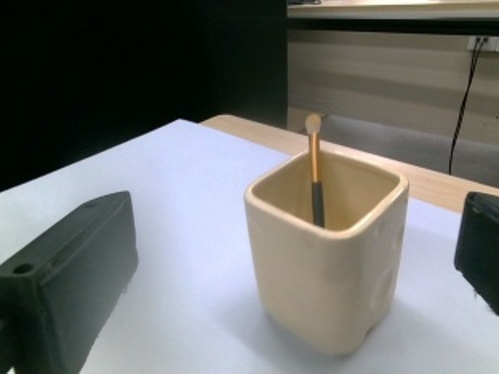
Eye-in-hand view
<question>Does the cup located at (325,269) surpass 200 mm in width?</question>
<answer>No.</answer>
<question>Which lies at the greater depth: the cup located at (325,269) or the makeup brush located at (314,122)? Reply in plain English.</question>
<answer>The makeup brush is farther.</answer>
